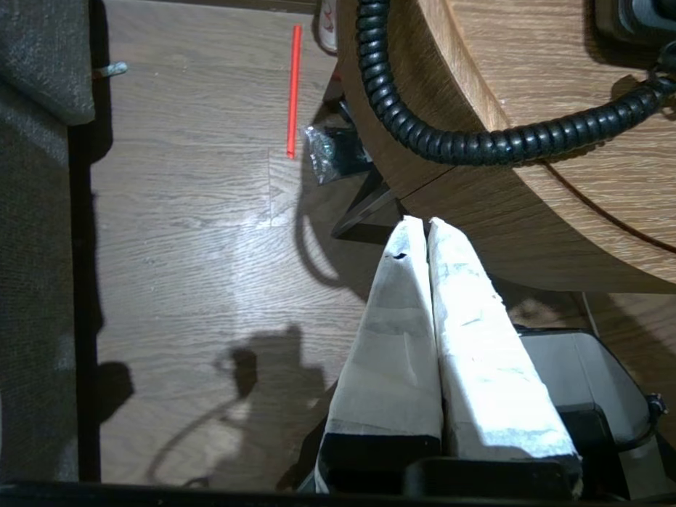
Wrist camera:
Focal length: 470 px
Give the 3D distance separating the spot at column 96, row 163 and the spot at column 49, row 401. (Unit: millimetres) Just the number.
379
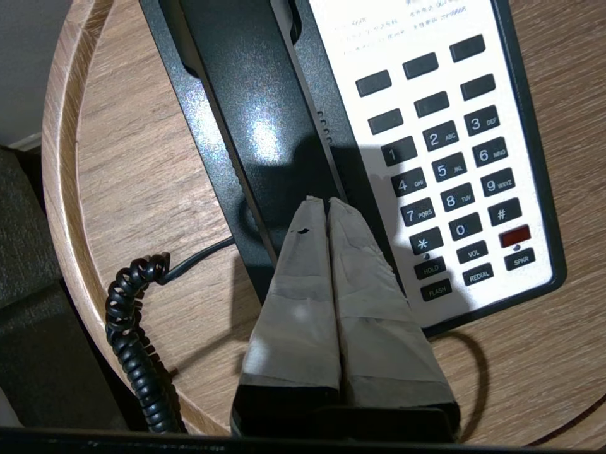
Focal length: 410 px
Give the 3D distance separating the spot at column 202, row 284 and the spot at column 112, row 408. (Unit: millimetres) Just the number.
618
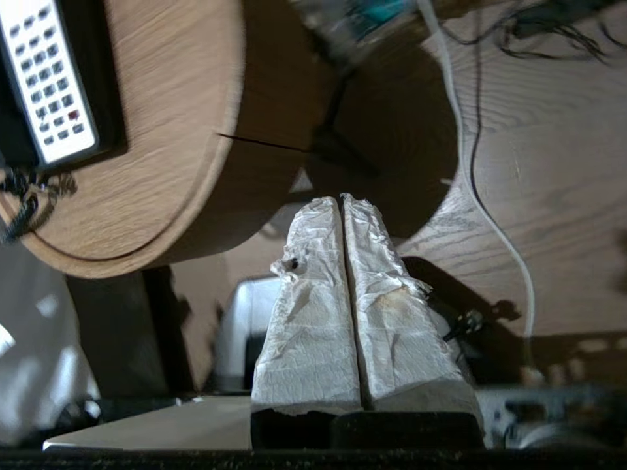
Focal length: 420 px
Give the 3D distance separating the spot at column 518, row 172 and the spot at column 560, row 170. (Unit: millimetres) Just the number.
69
